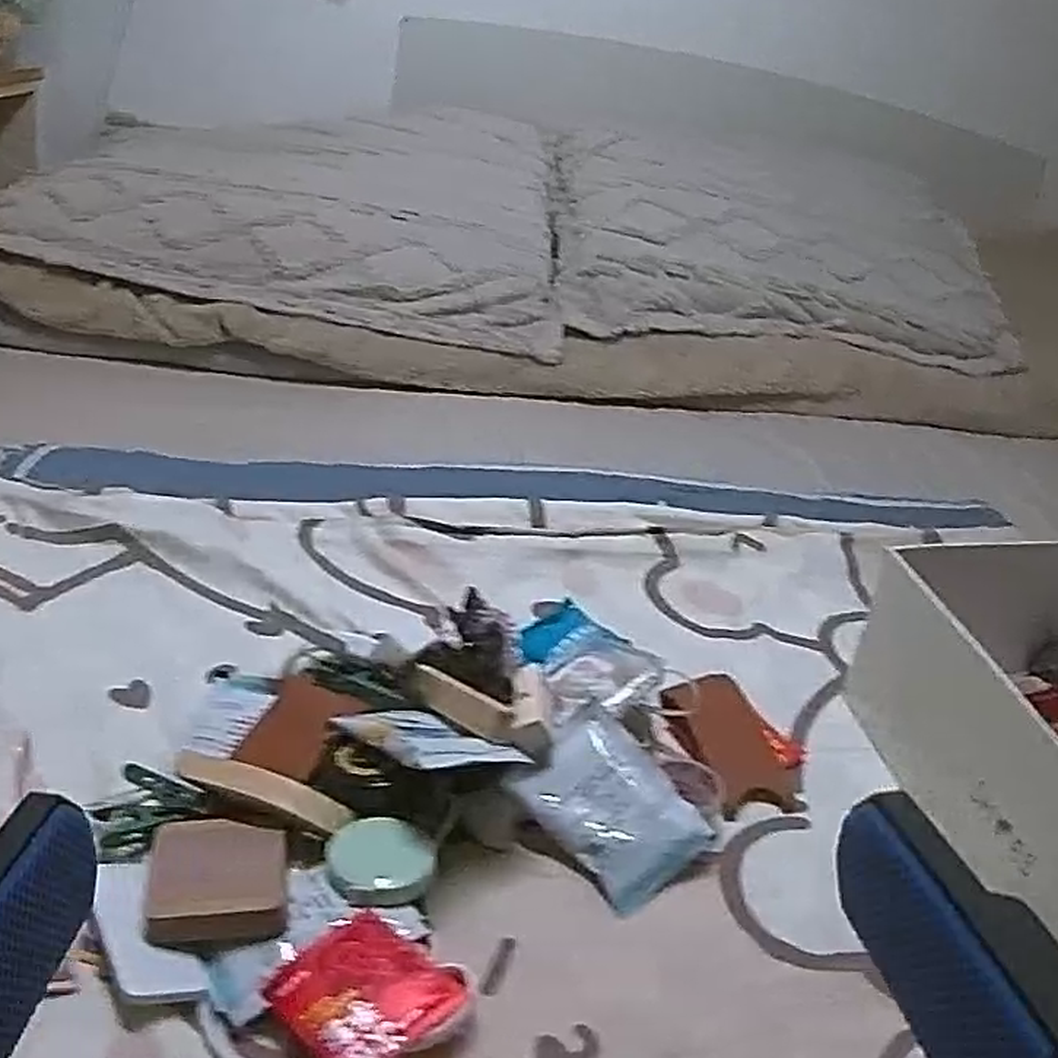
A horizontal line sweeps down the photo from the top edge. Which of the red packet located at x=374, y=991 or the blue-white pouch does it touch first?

the blue-white pouch

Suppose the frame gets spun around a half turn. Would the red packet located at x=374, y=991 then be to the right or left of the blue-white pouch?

right

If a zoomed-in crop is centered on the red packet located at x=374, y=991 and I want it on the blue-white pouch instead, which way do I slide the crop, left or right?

right

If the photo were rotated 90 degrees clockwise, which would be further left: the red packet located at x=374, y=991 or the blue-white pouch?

the red packet

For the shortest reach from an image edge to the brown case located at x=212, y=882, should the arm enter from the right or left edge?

left

